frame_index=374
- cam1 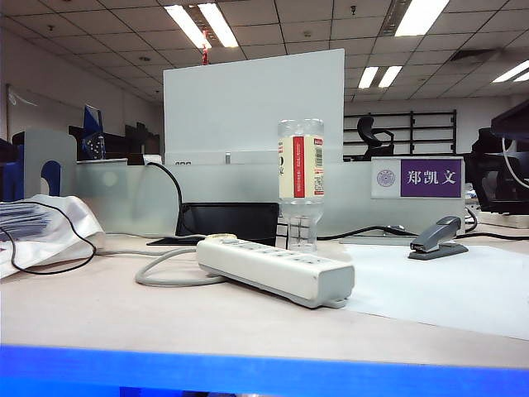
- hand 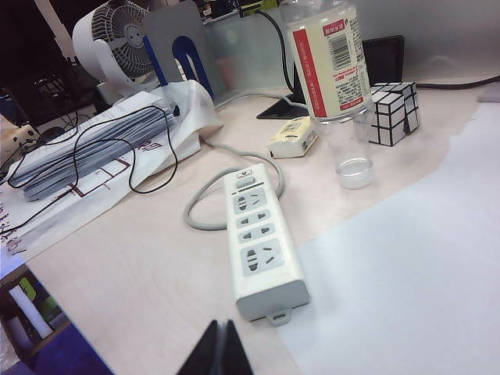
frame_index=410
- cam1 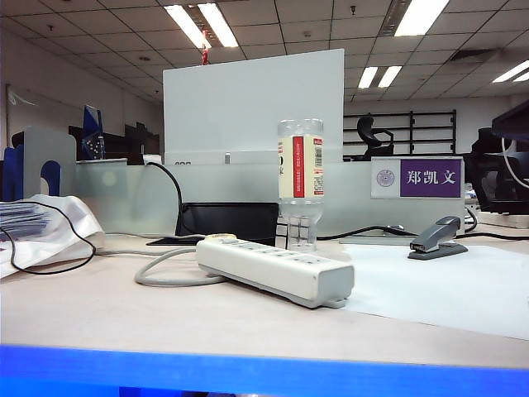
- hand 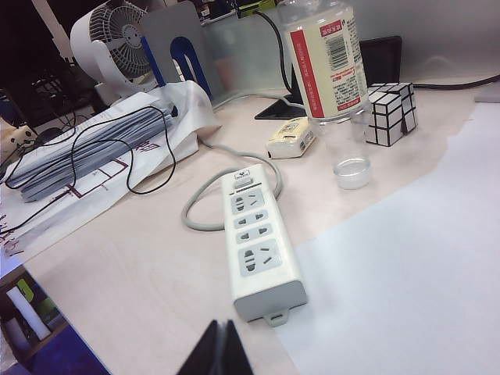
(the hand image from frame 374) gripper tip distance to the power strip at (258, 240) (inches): 8.6
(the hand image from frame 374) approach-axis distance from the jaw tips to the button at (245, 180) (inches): 11.3
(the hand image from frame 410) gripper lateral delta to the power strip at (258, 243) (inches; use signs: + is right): 0.3
